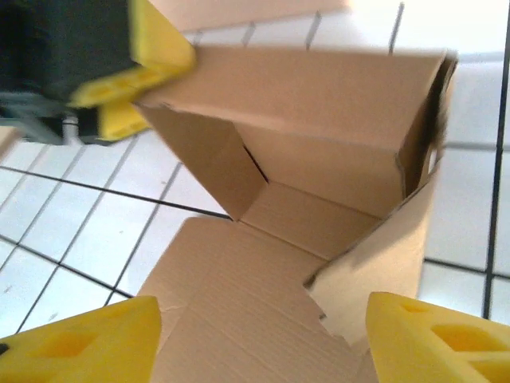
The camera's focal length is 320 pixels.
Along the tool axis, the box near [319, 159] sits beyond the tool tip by 138 mm.
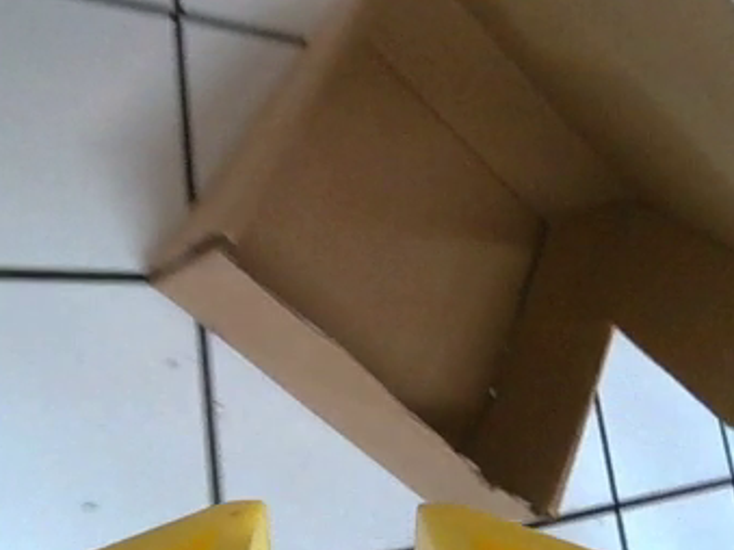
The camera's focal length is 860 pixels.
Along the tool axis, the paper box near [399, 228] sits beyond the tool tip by 244 mm.
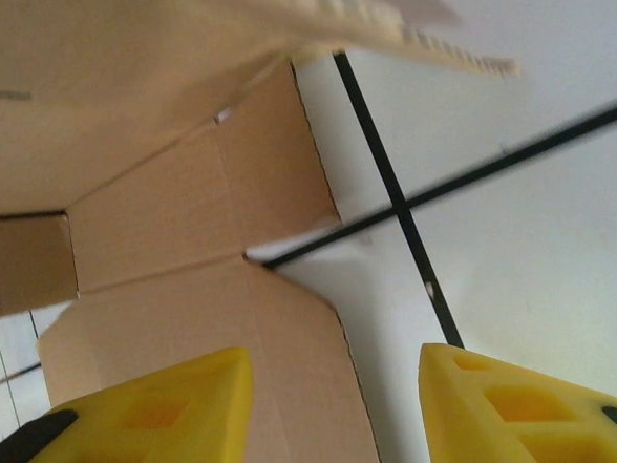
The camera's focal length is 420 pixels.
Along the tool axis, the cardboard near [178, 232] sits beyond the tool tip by 80 mm.
